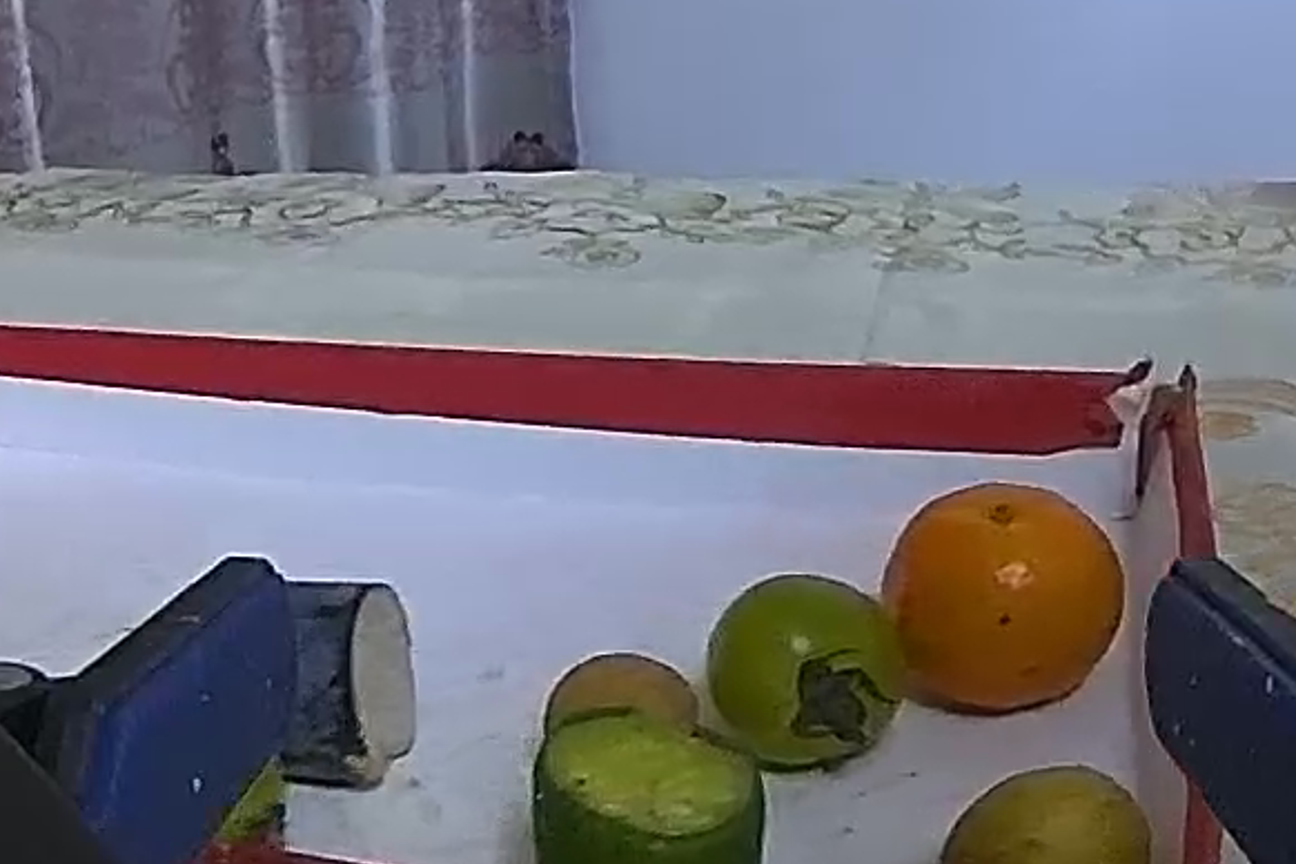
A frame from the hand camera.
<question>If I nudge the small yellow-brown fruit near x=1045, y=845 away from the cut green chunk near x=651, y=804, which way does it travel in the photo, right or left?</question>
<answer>Right.</answer>
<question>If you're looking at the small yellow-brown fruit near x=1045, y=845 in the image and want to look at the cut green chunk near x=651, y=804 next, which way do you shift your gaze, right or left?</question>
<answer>Left.</answer>
